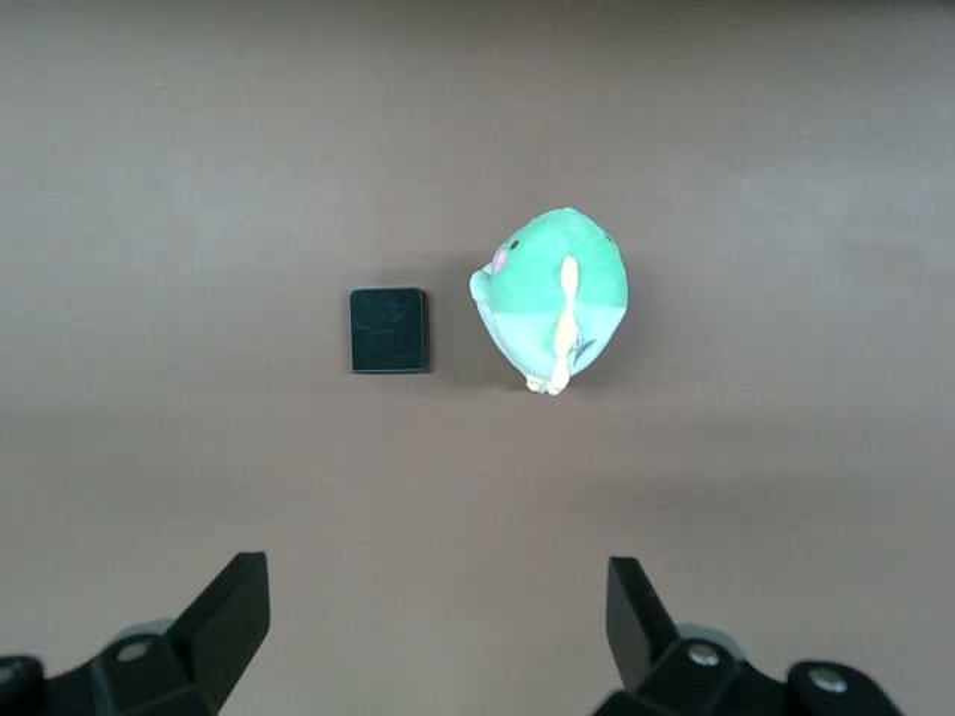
**If I want the jaws centered on the plush toy vertically in the wrist view, how far up or down do I go? A rough figure will do.**
Up 8 centimeters.

**How far does the TCP still need to travel forward to reach the level of the plush toy? A rough figure will do.**
24 centimeters.

**Where is the plush toy left-right relative to the gripper fingers, and how far? A rough figure will do.**
Right 6 centimeters.

